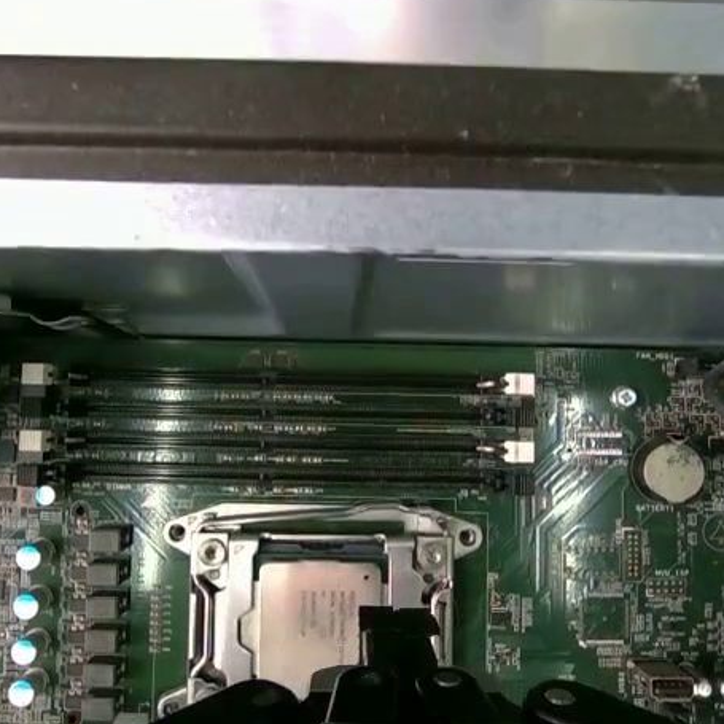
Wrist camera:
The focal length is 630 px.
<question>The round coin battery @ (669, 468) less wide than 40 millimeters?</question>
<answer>Yes.</answer>
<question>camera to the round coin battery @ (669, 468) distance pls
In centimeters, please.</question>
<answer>20.2</answer>
